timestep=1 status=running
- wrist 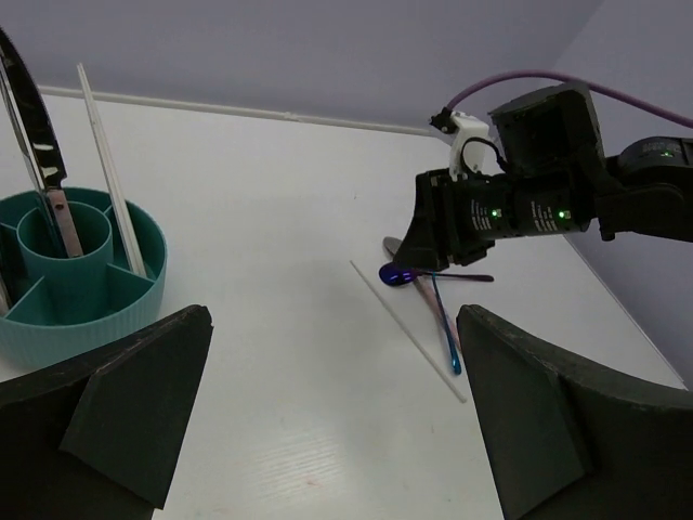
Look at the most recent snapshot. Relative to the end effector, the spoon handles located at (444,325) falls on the right.
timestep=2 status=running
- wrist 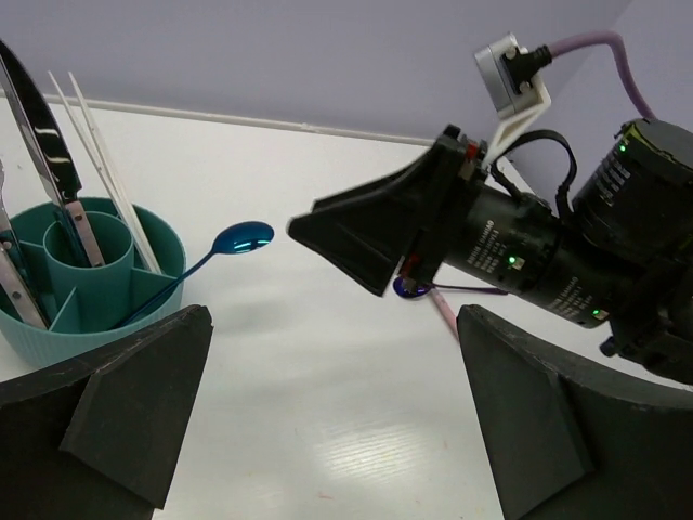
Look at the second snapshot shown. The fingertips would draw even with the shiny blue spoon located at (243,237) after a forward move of 17.4 cm.
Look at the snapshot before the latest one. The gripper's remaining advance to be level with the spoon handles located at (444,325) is 21.3 cm.
